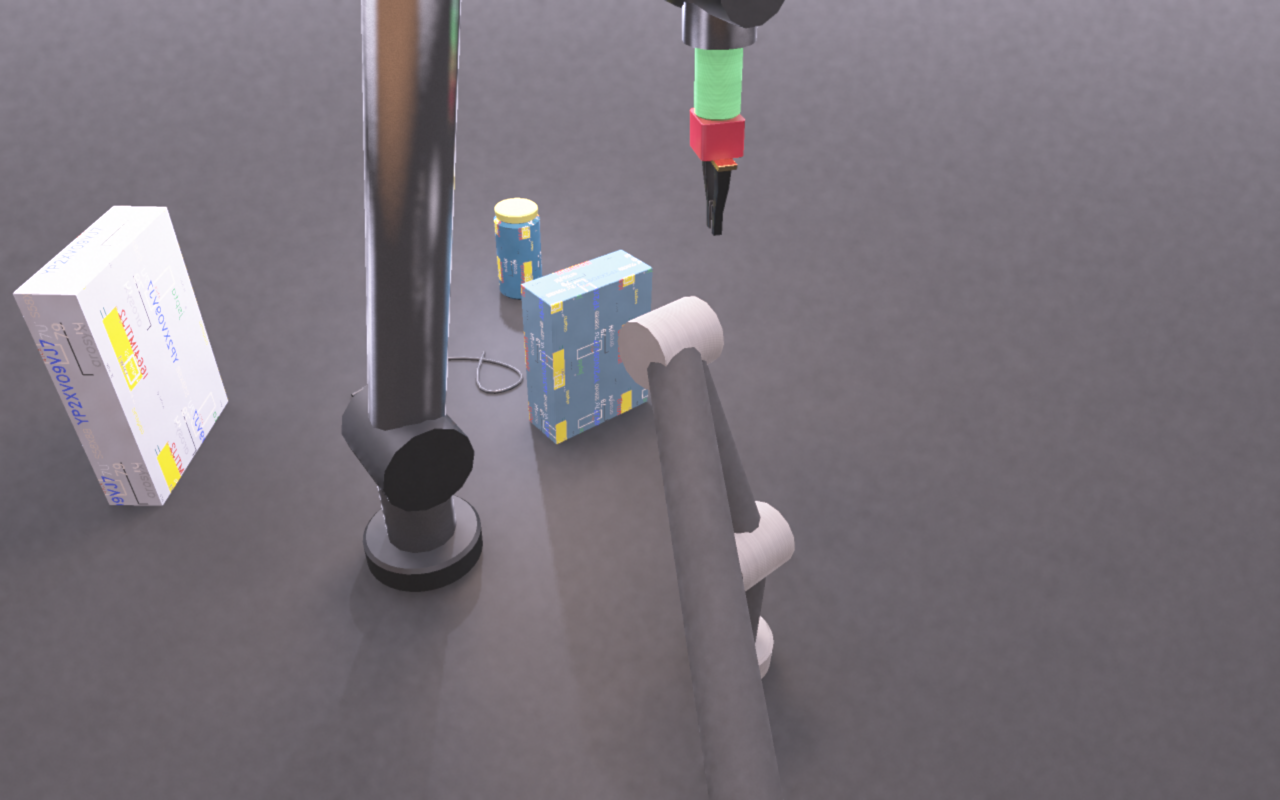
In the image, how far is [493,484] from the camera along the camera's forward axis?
1.059 meters

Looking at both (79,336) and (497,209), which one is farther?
(497,209)

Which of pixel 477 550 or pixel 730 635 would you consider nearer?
pixel 730 635

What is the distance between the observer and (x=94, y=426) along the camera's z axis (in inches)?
37.18

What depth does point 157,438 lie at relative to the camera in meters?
1.001

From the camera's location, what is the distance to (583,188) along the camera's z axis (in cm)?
179.5

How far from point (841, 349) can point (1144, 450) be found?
1.394 ft

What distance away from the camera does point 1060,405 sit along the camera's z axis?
4.005 feet

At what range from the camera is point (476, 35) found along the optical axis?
108.44 inches

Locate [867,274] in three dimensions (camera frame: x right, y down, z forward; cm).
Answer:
(39.8, -22.0, 152.2)

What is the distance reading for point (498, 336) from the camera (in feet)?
4.362

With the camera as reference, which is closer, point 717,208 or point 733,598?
point 733,598

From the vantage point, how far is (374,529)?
0.944 metres

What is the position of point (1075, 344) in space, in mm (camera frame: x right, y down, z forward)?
(678, -86, 1352)

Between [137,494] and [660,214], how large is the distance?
1047mm

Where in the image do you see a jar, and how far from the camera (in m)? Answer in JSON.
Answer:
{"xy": [517, 245], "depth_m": 1.357}

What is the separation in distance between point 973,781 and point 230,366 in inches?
42.34

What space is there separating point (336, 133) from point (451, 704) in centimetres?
159.6
